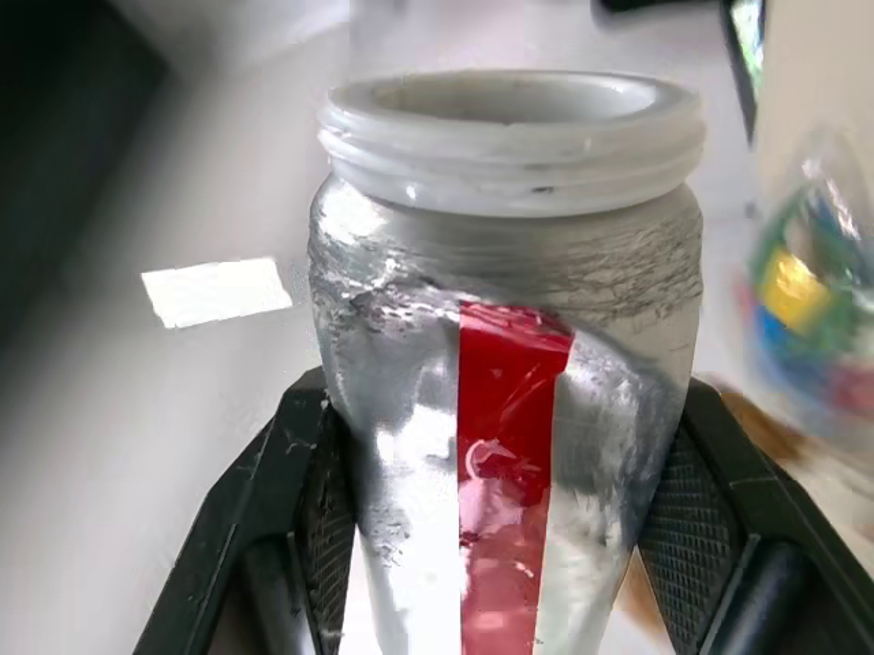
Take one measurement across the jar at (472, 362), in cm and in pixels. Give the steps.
Actual size ≈ 4.5 cm
Edge pixels: (324, 361), (690, 365)
Apparent size = sqrt((690 - 324)^2 + (365 - 361)^2) = 366 px
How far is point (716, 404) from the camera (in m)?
0.073
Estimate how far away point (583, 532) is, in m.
0.071
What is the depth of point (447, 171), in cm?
5.5
